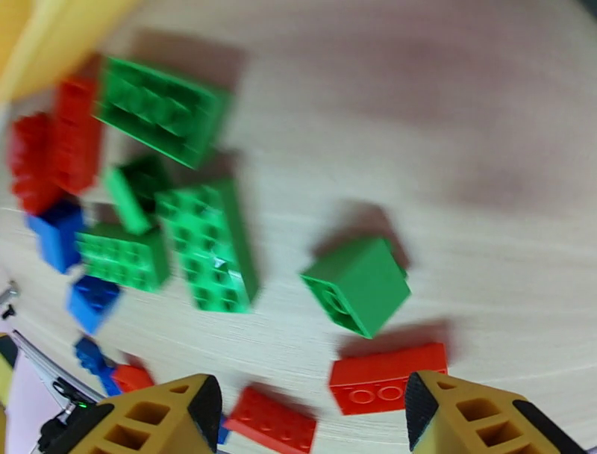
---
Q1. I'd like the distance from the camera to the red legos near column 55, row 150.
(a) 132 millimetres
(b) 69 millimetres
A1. (a)

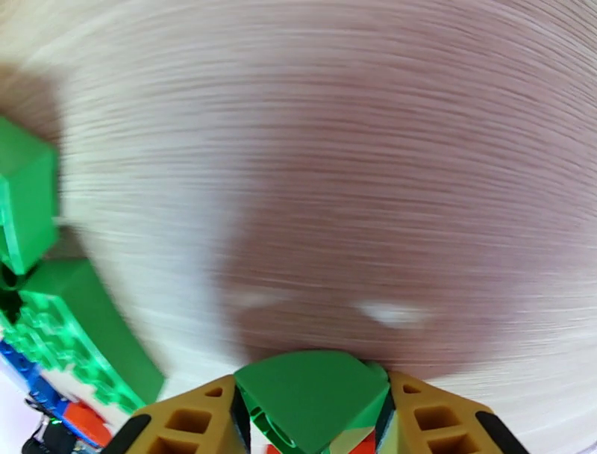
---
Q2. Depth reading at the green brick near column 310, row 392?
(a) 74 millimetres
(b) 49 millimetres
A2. (a)

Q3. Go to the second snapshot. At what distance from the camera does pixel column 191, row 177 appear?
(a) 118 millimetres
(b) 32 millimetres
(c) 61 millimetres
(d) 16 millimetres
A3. (c)

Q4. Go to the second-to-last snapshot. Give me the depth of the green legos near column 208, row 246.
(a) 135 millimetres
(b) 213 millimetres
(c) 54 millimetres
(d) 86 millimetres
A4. (a)

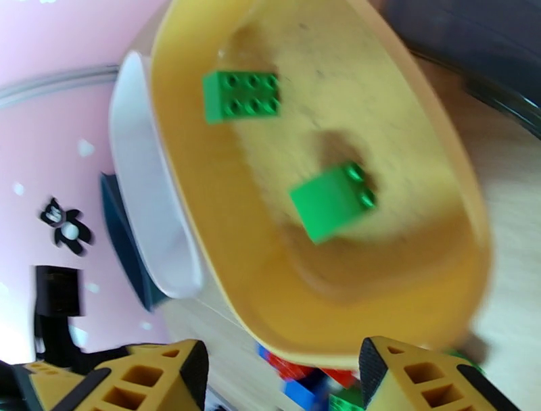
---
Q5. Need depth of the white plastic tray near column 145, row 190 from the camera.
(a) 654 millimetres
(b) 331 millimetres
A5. (b)

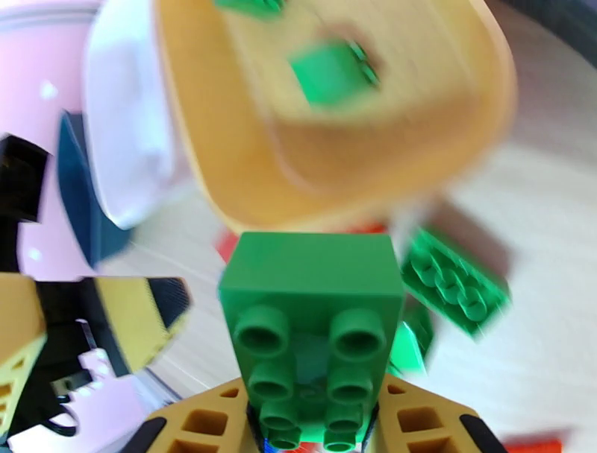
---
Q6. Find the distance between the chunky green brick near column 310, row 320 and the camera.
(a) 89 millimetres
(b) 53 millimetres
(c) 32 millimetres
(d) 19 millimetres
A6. (b)

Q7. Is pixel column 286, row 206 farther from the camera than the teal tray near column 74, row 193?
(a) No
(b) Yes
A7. (a)

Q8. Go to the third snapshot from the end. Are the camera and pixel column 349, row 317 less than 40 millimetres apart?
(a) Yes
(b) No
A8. (b)

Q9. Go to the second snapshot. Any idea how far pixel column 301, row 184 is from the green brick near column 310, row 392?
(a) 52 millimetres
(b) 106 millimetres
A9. (a)

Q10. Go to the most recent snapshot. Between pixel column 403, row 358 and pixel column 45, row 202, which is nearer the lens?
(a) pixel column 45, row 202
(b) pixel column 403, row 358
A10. (b)

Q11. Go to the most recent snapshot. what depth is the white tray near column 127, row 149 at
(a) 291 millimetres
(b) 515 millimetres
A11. (a)

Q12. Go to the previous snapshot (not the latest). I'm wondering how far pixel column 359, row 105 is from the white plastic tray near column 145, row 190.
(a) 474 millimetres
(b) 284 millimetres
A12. (b)

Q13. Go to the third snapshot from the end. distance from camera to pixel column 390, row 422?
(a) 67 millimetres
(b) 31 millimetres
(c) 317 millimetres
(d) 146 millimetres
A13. (a)

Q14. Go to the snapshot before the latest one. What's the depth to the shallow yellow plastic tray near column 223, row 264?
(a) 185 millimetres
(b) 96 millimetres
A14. (a)

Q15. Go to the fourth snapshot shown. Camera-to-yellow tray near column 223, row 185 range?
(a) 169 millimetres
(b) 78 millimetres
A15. (a)

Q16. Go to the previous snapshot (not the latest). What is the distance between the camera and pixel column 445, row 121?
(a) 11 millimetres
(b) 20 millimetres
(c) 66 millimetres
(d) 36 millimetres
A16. (c)

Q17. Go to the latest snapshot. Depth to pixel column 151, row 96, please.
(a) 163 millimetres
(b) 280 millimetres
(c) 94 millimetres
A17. (b)

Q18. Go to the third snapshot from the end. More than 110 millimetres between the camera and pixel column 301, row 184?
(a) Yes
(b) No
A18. (b)

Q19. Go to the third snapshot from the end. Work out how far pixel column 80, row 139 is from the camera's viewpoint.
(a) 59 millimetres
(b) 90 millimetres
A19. (a)

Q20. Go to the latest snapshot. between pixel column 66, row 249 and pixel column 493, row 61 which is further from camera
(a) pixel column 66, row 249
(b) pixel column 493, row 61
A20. (a)

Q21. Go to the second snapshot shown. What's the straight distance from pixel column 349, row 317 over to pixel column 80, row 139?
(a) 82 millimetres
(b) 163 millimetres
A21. (a)

